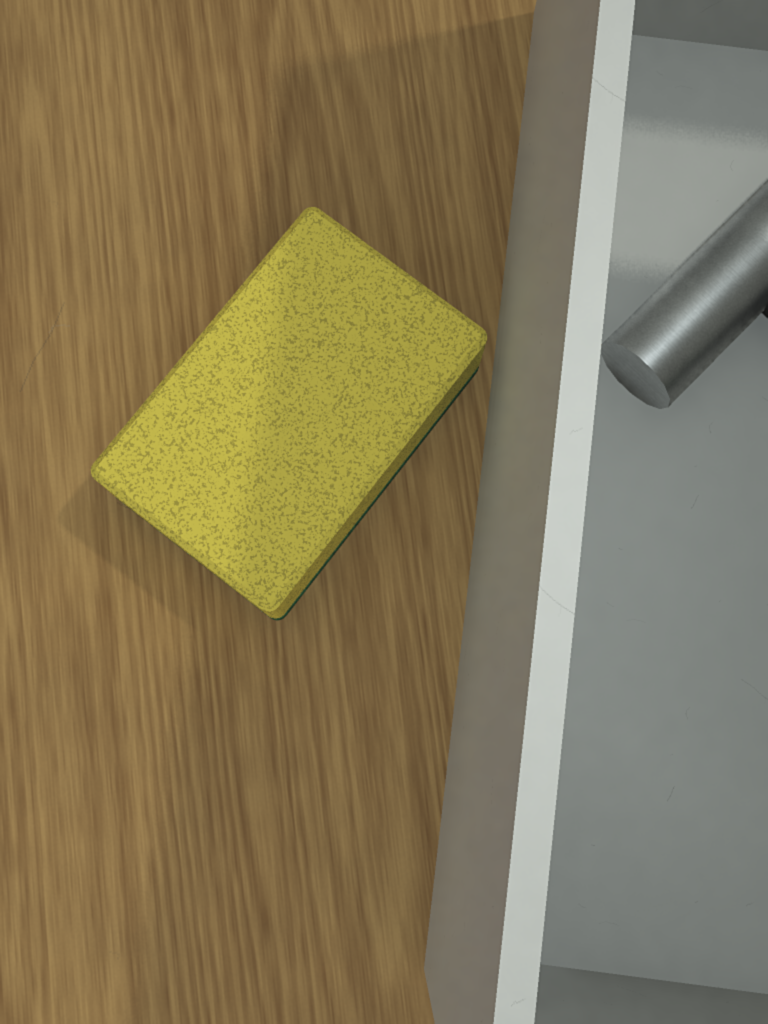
Operator: How far from the camera would you say the point at (498,448) is?
(A) 49 cm (B) 30 cm (C) 79 cm
Robot: B
Operator: Can you tell how far the sponge at (292,412) is from the camera?
(A) 56 cm (B) 19 cm (C) 33 cm (D) 94 cm
Robot: C
Operator: Please report the distance between the lens and the point at (571,73).
(A) 51 cm (B) 76 cm (C) 35 cm (D) 23 cm
Robot: D
Operator: From the camera, how far is the point at (535,772)?
(A) 9 cm (B) 2 cm (C) 18 cm (D) 4 cm
Robot: C
Operator: Range to the point at (234,804)?
(A) 34 cm (B) 67 cm (C) 132 cm (D) 259 cm
Robot: A
Operator: Work out how far the sponge at (292,412) is from the point at (234,804).
(A) 8 cm (B) 23 cm (C) 16 cm (D) 11 cm
Robot: D
